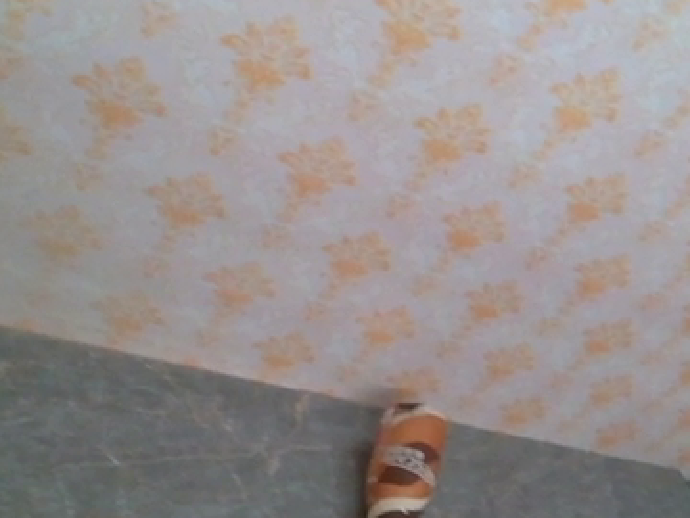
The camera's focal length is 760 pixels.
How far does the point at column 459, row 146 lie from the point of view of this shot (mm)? Close to 542 millimeters.
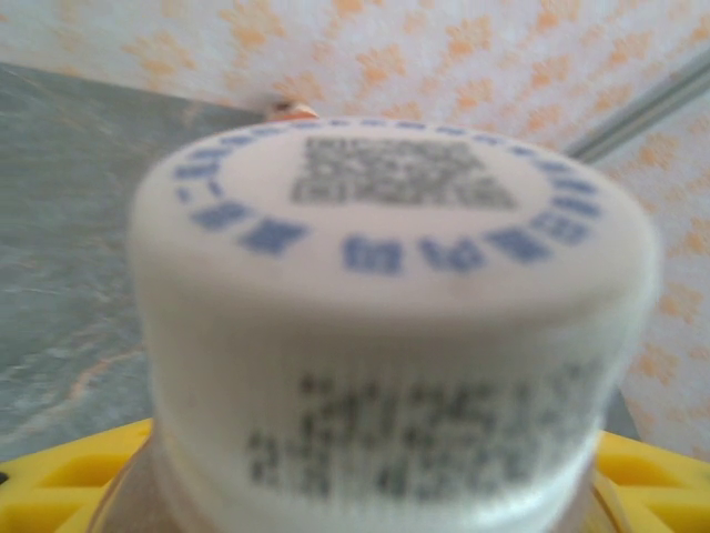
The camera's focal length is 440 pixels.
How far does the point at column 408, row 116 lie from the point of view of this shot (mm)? Close to 555 millimeters.
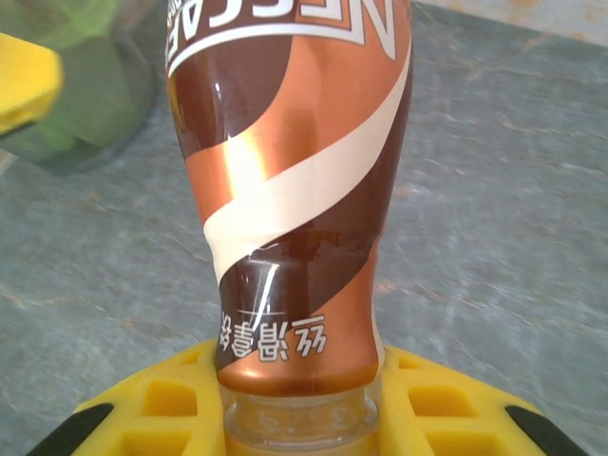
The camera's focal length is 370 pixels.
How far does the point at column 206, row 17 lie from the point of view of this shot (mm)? Close to 64 millimeters.
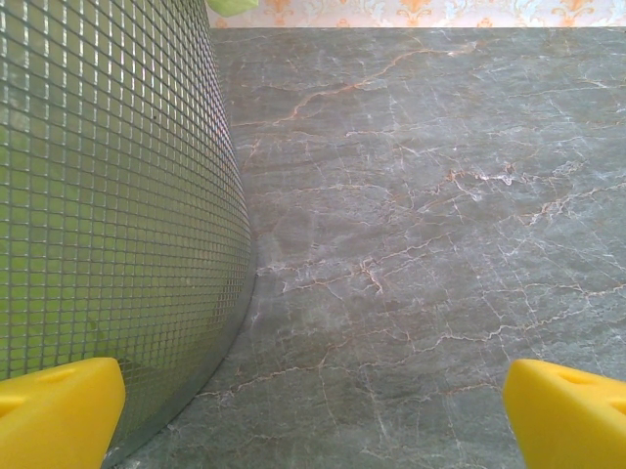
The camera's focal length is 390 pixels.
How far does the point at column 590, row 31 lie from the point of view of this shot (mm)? Close to 341 millimeters.
